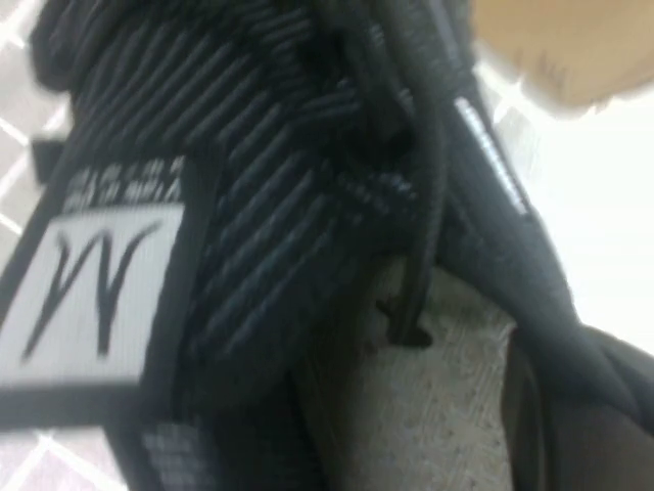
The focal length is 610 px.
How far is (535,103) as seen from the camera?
1.252 ft

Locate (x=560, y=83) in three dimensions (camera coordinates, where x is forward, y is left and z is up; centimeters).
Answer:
(35.8, -14.0, 9.8)

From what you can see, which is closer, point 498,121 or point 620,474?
point 620,474

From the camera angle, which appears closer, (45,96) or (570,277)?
(45,96)

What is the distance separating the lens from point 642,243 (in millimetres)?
393

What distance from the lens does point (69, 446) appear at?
0.323 meters

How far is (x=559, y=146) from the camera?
384mm

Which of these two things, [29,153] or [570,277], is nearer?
[29,153]

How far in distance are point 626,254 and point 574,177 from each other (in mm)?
59

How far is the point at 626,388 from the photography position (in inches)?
3.62

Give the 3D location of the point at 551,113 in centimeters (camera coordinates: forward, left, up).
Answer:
(38.3, -14.4, 8.7)

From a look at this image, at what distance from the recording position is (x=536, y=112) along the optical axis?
38.2 centimetres

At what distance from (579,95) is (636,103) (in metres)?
0.064

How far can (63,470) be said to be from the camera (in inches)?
12.65

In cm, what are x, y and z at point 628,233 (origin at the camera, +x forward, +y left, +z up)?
(39.2, -19.6, 1.2)

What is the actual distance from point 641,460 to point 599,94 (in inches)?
12.60

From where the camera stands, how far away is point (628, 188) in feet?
1.288

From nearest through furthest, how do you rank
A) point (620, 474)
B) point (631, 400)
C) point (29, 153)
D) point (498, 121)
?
point (620, 474), point (631, 400), point (29, 153), point (498, 121)

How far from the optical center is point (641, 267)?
393 mm

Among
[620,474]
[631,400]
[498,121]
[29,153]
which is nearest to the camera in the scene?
[620,474]

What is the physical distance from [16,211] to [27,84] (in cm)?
6.7

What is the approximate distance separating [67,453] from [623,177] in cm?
36.4
